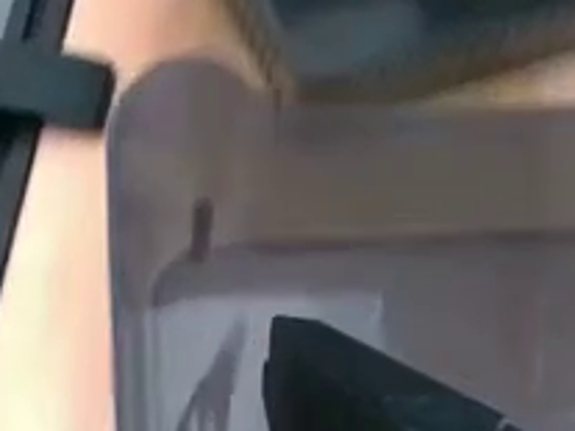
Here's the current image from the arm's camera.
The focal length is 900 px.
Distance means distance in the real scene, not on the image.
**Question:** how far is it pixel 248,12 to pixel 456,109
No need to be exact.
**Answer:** About 0.07 m.

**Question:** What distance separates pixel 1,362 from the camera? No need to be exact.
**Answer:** It's 0.24 m away.

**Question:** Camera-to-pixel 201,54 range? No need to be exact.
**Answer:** It's 0.30 m away.

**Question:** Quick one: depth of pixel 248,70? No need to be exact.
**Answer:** I'd estimate 0.29 m.

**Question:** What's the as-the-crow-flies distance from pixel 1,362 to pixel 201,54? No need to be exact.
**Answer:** Around 0.12 m, point to point.

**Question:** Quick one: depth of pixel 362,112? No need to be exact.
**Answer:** Approximately 0.29 m.

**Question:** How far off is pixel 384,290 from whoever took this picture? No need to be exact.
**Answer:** 0.27 m from the camera.

